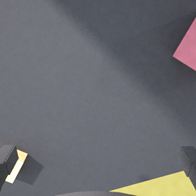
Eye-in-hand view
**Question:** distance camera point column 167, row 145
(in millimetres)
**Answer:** ~225 mm

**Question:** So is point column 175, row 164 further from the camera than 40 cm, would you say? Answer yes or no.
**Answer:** no

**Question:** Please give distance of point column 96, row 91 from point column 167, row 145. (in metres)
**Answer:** ~0.110 m

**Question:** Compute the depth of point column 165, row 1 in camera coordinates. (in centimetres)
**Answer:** ~15.9 cm

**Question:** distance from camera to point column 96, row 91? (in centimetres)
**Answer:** ~19.3 cm

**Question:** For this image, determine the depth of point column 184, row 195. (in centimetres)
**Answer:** ~57.4 cm

